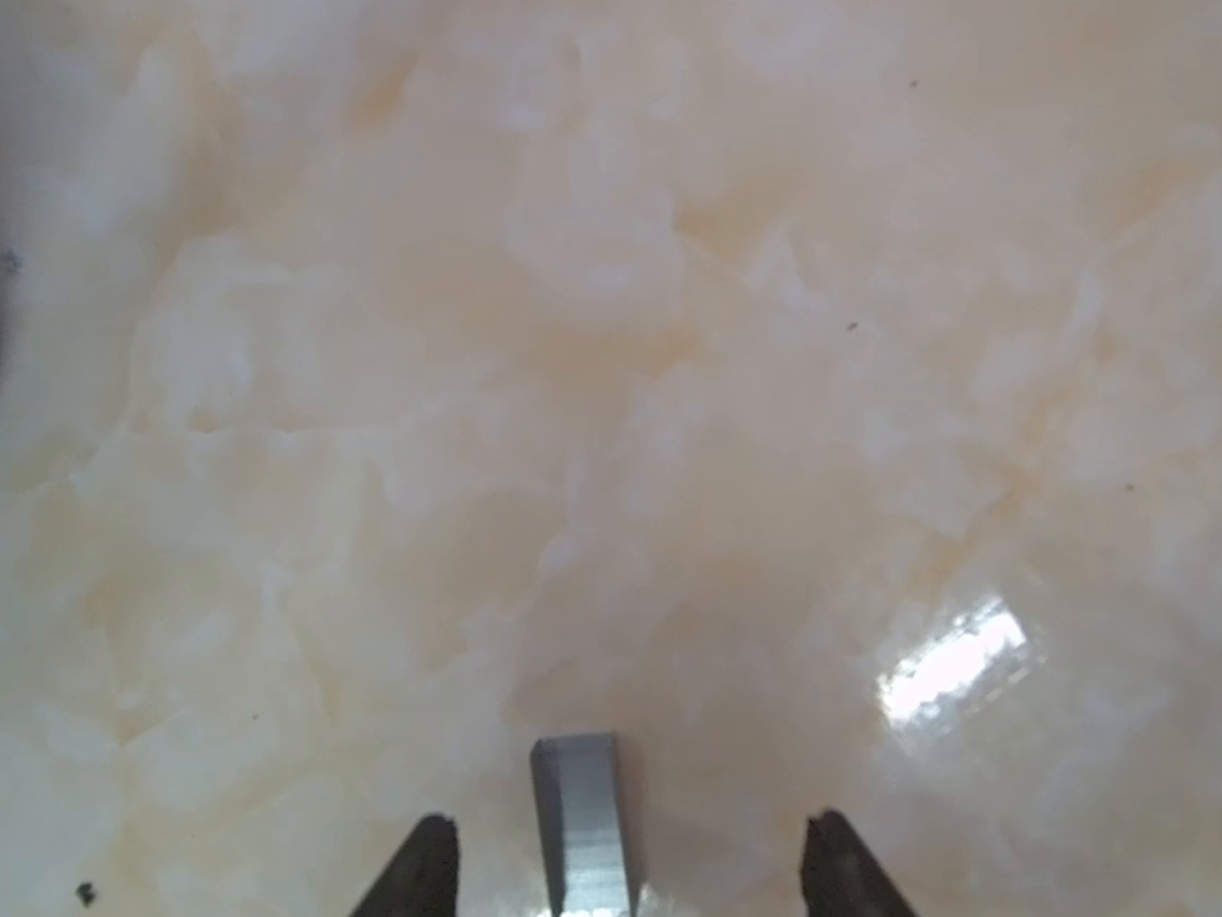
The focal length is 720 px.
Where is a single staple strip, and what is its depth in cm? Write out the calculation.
Location: (583, 822)
Edges: (539, 842), (625, 831)
Apparent span = √((625 - 539)² + (842 - 831)²) = 87 px
Physical span ≈ 1.4 cm
Distance from the camera = focal length · physical span / apparent span = 720 · 1.4 / 87 = 11.6 cm
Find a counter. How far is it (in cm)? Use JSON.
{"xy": [943, 241], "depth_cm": 10.6}
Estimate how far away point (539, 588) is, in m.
0.115
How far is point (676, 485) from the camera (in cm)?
11.2
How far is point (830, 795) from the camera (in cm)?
11.1
